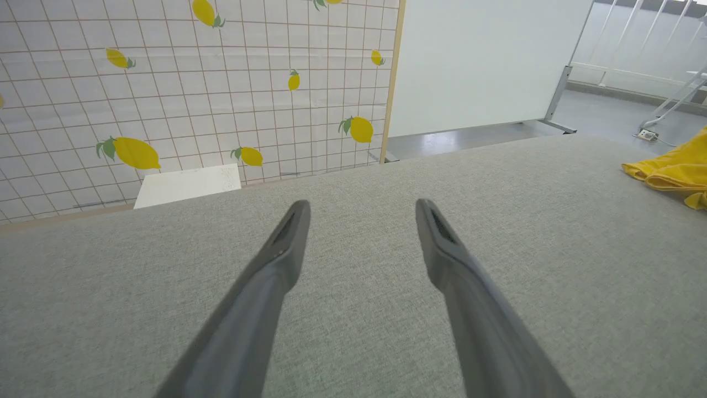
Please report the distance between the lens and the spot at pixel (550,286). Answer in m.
Its depth is about 0.177 m.
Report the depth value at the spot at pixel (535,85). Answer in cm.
Close to 133.2 cm.
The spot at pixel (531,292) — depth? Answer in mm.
That's 172 mm.
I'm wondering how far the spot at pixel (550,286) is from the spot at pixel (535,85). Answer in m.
Roughly 1.515 m in a straight line.
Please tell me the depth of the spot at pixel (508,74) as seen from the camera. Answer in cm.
I'd estimate 121.8 cm.
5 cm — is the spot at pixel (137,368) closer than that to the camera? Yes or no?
No
